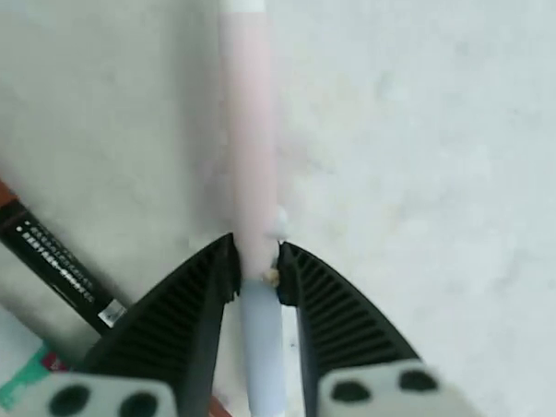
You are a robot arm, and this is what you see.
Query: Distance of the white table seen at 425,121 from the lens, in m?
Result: 0.130 metres
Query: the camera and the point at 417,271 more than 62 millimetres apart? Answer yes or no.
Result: Yes
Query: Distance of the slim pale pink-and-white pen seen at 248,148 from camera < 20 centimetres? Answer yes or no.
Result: Yes
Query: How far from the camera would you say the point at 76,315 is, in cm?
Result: 14.2 centimetres
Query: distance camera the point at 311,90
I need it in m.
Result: 0.127 metres
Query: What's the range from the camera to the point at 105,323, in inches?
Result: 5.3 inches
